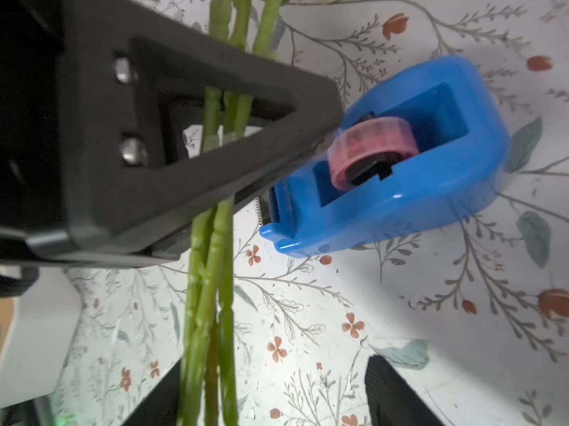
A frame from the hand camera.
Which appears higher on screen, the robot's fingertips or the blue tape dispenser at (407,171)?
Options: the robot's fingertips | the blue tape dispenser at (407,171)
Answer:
the blue tape dispenser at (407,171)
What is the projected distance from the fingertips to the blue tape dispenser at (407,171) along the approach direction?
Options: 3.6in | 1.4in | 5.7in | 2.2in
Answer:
1.4in
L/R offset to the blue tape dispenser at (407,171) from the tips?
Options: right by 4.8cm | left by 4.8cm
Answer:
right by 4.8cm
